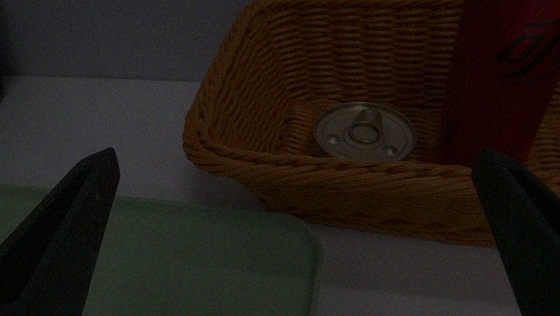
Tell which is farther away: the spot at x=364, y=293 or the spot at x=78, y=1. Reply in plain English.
The spot at x=78, y=1, by depth.
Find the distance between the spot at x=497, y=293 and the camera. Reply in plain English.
Roughly 0.277 metres.
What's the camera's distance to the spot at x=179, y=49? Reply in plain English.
It's roughly 0.432 metres from the lens.
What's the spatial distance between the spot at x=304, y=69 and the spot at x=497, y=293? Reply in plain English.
I'd say 0.219 metres.
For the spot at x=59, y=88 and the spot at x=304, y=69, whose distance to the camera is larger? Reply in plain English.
The spot at x=59, y=88, I'd say.
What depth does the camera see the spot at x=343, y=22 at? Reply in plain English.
0.369 metres.
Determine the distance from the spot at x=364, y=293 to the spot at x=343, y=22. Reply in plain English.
It comes to 0.207 metres.
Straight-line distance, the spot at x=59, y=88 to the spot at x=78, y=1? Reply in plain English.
That's roughly 0.097 metres.
